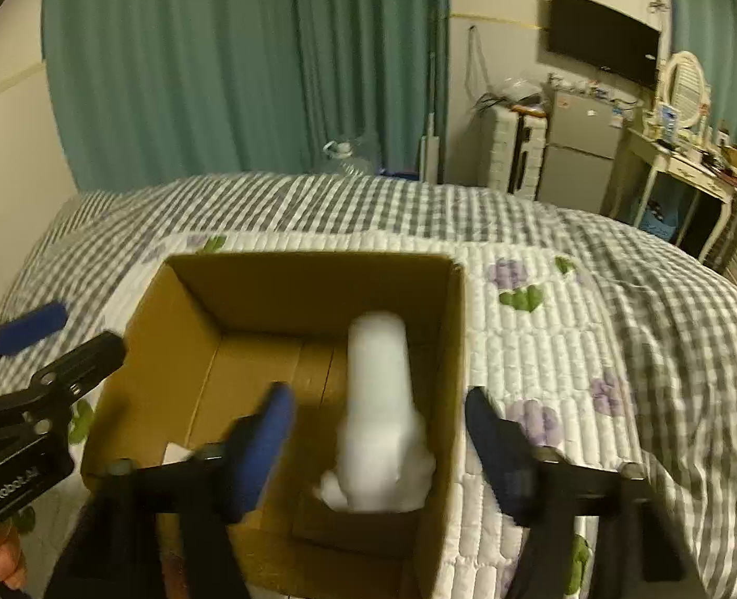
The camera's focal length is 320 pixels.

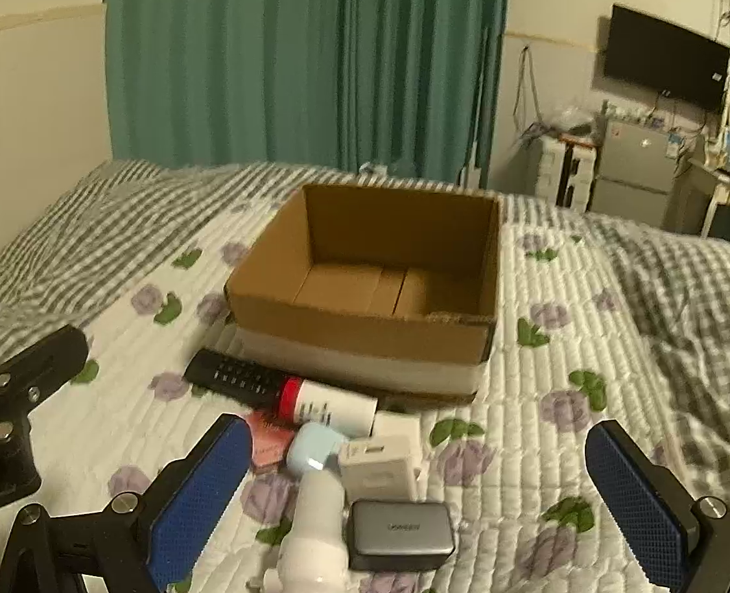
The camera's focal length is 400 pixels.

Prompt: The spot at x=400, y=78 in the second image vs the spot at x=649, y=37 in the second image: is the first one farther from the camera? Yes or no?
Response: yes

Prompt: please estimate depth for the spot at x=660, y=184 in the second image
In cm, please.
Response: 145.5 centimetres

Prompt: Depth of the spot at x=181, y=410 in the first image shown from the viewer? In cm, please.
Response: 23.3 centimetres

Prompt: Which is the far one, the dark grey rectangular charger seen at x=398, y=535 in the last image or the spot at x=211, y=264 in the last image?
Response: the spot at x=211, y=264 in the last image

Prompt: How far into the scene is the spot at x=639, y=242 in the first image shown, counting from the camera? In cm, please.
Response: 31.2 centimetres

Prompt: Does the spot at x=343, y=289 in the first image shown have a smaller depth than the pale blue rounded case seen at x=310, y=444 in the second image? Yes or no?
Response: yes

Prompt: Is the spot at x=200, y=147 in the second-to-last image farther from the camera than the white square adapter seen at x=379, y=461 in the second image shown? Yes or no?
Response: yes

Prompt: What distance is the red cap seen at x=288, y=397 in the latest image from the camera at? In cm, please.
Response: 30.8 centimetres

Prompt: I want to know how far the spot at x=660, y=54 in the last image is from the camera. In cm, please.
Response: 135.5 centimetres

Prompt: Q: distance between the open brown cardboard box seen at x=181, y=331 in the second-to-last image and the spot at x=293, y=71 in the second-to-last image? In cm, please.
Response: 201.2 centimetres

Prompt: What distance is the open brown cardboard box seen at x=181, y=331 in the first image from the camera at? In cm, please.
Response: 23.6 centimetres

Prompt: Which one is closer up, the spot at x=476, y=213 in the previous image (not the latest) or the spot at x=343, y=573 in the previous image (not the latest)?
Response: the spot at x=343, y=573 in the previous image (not the latest)

